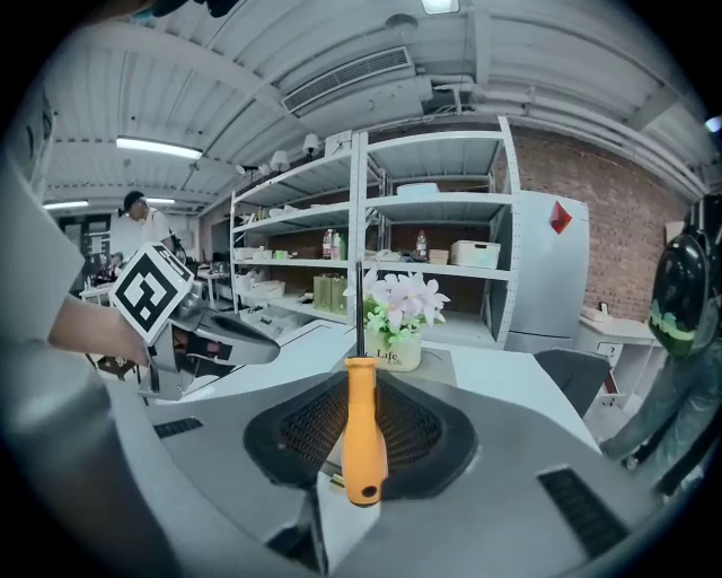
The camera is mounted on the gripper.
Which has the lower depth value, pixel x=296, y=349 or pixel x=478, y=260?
Of pixel x=478, y=260 and pixel x=296, y=349, the one nearer the lens is pixel x=296, y=349.
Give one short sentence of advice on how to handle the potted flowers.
Hold them by the pot and avoid squeezing the petals.
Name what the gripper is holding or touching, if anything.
A screwdriver with an orange handle
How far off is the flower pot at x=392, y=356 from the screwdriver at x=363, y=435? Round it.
Measured point to point, the screwdriver at x=363, y=435 and the flower pot at x=392, y=356 are 0.22m apart.
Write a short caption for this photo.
Gripper at work in a workshop
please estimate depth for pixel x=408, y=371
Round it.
From the viewpoint of this photo, pixel x=408, y=371 is 0.31m away.
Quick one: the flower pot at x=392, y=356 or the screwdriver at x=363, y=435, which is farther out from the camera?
Measured from the camera, the farther of the screwdriver at x=363, y=435 and the flower pot at x=392, y=356 is the flower pot.
